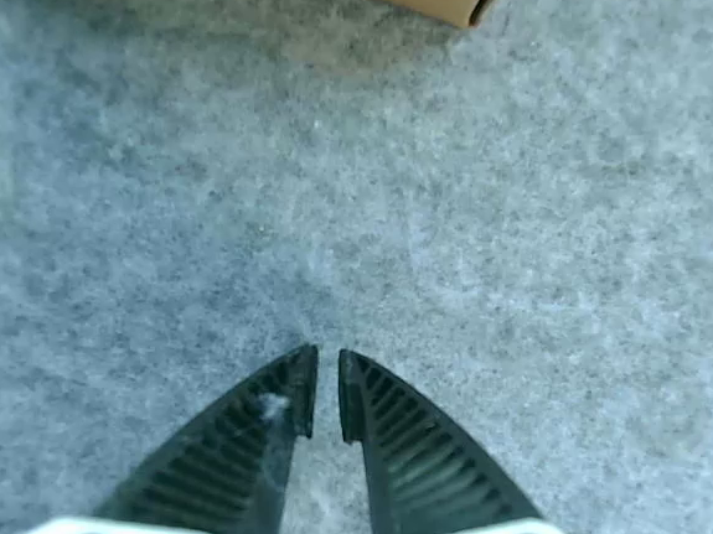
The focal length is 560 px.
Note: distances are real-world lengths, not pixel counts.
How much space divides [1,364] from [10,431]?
0.049ft

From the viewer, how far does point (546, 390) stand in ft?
0.452

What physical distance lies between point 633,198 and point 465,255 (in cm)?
4.7

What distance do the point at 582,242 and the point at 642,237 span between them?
16 millimetres

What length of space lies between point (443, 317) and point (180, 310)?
0.205ft

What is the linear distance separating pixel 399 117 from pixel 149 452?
9.9 cm

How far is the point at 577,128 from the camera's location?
14.4 centimetres

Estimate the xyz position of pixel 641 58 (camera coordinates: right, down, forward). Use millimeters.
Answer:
(76, -55, 147)

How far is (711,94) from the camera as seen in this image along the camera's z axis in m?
0.148

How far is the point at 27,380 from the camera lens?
0.416 ft

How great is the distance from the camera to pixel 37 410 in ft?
0.414

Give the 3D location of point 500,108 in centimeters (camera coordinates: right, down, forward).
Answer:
(3.7, -4.1, 14.2)

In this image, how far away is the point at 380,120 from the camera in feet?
0.456

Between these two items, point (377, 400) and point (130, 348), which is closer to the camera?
point (377, 400)

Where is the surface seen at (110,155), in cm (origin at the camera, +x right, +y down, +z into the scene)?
(-5.8, -2.6, 13.3)

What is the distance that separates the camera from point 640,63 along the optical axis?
14.7 cm

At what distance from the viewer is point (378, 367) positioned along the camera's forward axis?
0.116 m

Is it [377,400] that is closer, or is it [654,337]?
[377,400]

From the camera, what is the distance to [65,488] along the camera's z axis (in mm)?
125

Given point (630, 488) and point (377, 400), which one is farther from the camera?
point (630, 488)

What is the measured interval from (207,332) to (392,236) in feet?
0.162
